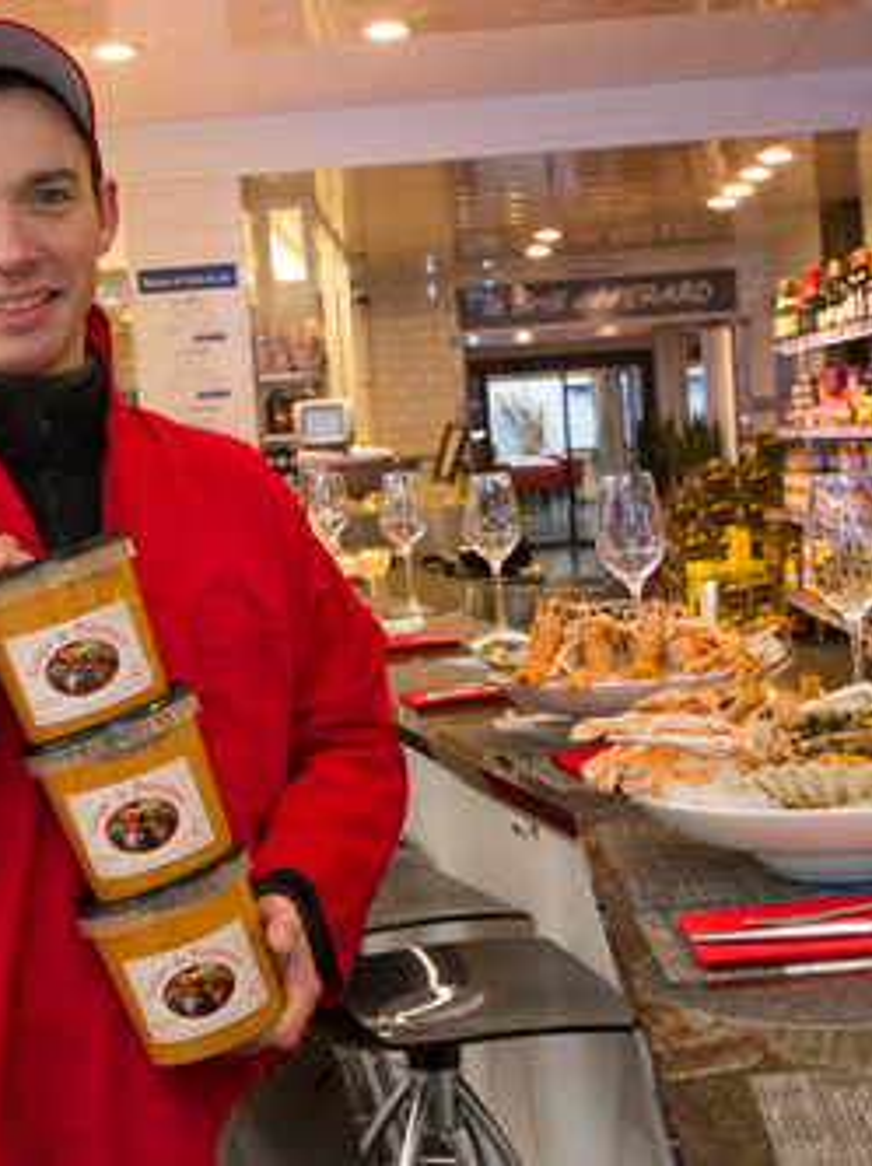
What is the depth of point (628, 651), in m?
2.076
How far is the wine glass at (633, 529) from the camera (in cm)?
240.4
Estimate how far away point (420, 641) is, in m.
3.416
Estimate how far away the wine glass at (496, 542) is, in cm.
308.4
